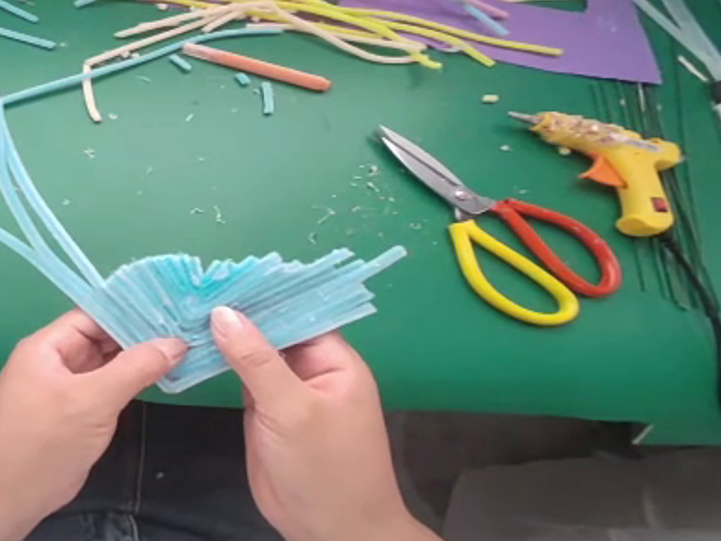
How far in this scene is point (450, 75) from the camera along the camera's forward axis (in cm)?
52.0

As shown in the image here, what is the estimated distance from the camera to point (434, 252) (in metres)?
0.455

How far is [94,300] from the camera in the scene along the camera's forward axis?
0.247 metres

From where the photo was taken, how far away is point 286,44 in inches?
18.23

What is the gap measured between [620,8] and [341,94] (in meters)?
0.318

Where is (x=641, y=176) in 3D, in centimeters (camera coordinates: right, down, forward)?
(18.9, -9.6, 52.8)

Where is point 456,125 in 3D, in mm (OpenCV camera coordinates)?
(70, -152, 504)

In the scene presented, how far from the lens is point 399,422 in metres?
1.213

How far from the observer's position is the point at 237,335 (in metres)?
0.253

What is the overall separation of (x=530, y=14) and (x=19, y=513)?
629 mm

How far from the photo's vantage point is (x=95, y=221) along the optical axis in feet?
1.157

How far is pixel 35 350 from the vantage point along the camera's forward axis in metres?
0.231

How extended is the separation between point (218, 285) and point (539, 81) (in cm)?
42.2

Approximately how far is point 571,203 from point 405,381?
224 mm

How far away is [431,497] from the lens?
3.731 ft

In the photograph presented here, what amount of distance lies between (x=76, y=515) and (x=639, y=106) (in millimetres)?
614

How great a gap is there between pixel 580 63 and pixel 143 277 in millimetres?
491

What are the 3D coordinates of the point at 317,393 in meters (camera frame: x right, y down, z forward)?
(-0.020, 0.064, 0.254)

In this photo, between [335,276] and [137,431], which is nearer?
[335,276]
